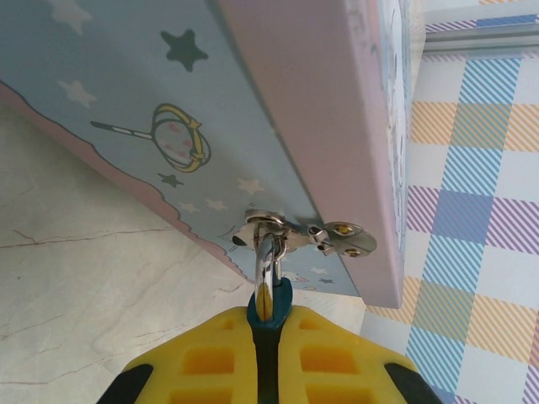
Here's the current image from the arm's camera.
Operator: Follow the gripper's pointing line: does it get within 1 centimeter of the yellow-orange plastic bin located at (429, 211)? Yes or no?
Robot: I can't answer that: there isn't a yellow-orange plastic bin in the photo.
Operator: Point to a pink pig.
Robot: The camera can't see the pink pig from here.
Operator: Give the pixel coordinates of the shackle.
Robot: (264, 257)
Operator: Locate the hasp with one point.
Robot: (325, 236)
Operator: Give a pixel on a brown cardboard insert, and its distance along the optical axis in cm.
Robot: I don't see a brown cardboard insert.
